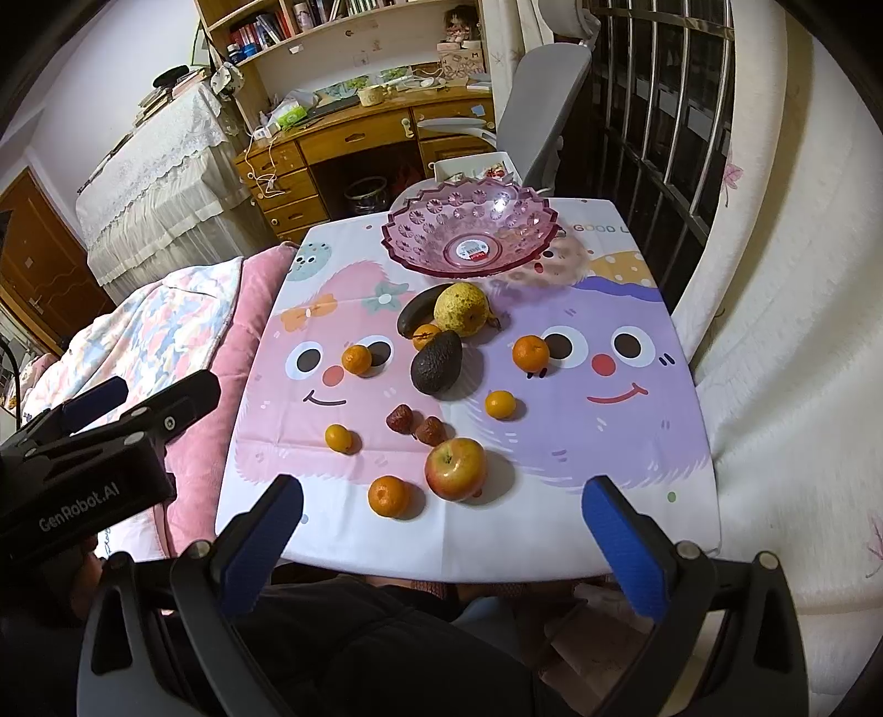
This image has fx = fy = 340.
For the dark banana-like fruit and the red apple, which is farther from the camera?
the dark banana-like fruit
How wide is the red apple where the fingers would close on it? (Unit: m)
0.062 metres
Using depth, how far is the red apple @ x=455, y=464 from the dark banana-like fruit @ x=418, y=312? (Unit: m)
0.230 metres
